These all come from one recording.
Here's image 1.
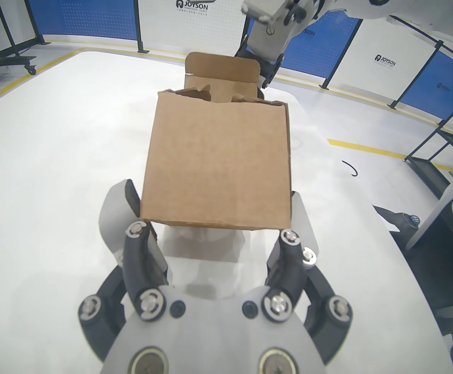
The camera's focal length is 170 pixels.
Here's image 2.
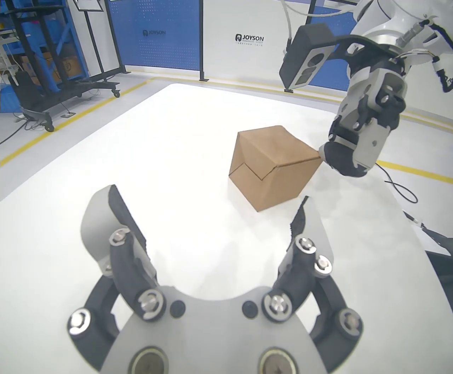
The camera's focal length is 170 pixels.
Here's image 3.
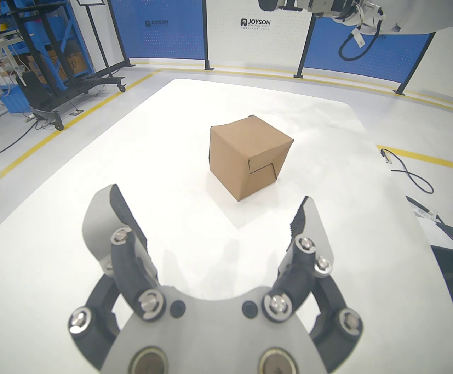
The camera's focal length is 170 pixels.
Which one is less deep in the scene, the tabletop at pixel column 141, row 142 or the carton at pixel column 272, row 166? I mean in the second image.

The carton

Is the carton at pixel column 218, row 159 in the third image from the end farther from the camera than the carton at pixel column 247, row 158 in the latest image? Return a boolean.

False

